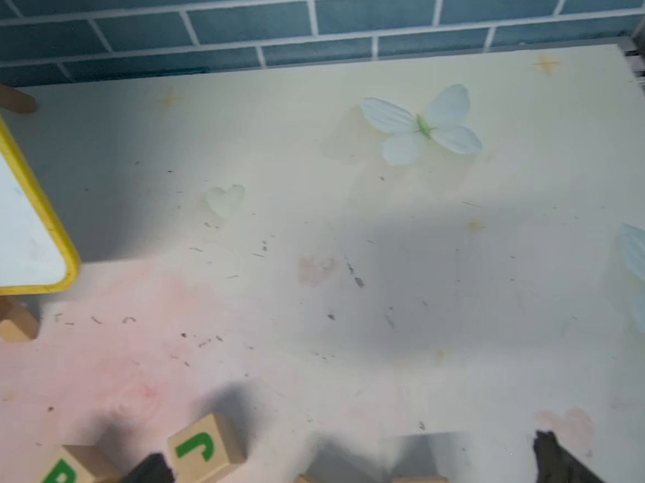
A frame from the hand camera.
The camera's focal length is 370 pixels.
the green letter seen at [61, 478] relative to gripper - 16 cm left, 11 cm down and 7 cm forward
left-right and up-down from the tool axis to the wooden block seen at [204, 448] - 8 cm left and 10 cm down
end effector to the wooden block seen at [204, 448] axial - 8 cm
